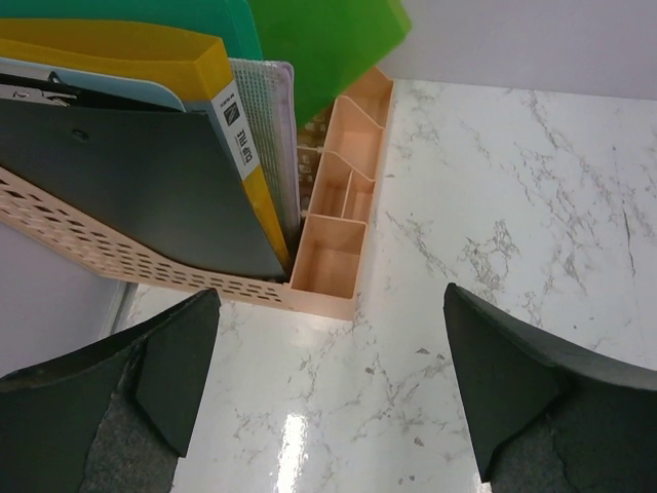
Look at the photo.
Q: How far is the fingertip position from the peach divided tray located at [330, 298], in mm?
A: Distance is 237 mm.
